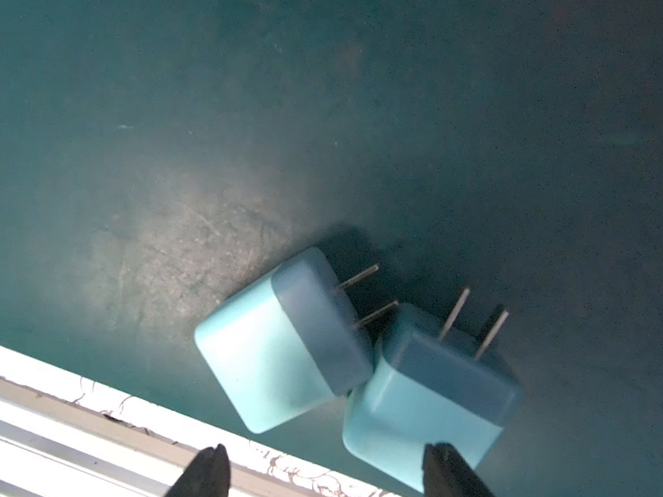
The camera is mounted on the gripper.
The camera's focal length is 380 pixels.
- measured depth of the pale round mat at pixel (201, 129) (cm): no pale round mat visible
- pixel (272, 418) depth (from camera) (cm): 12.2
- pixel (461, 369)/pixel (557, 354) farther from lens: pixel (557, 354)
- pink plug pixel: not in this picture
